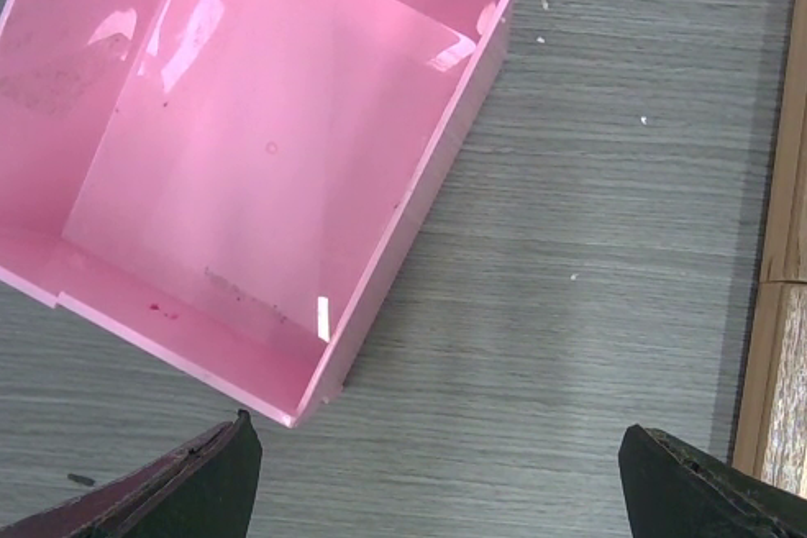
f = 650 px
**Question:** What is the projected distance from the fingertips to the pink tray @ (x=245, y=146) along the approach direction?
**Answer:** 16.9cm

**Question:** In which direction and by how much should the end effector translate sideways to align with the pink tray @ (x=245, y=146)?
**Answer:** 8.8cm to the left

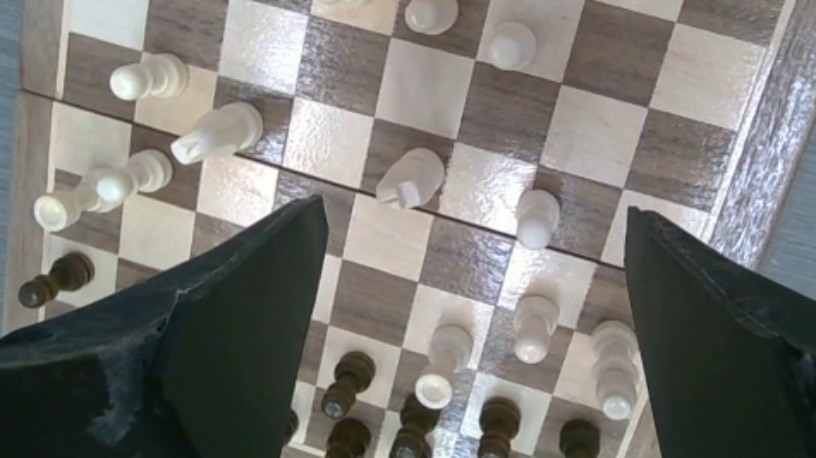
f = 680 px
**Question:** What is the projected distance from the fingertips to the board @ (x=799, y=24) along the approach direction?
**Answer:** 8.5cm

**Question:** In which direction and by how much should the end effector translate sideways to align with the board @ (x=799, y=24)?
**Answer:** 10.3cm to the right

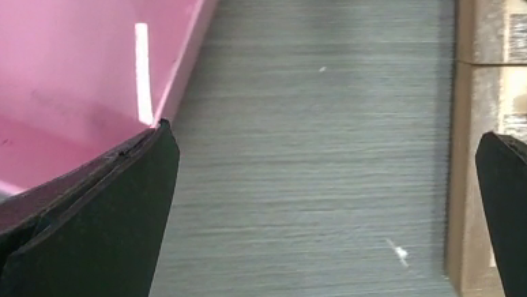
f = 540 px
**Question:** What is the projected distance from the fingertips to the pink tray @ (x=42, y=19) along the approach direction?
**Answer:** 12.9cm

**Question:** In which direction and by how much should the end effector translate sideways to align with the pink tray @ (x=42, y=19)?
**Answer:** 15.9cm to the left

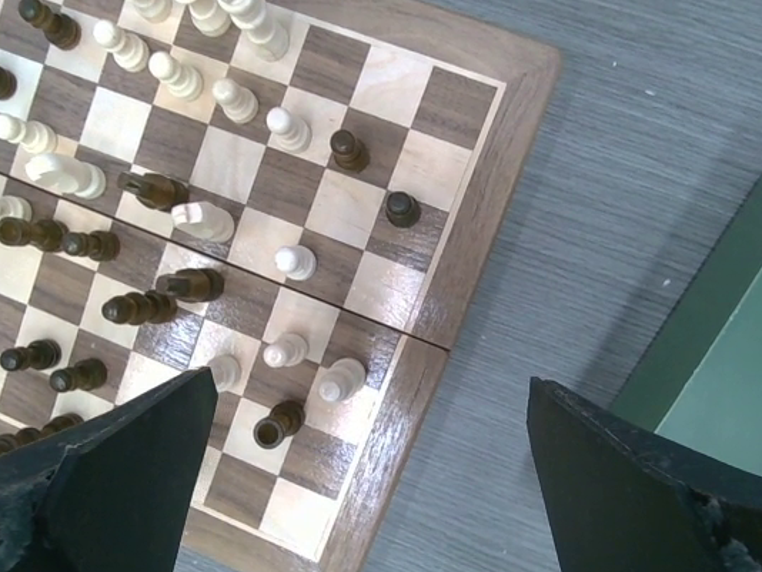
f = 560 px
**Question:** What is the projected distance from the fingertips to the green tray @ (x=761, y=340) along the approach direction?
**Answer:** 8.2cm

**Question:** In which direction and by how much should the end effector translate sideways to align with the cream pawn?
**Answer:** 3.2cm to the left

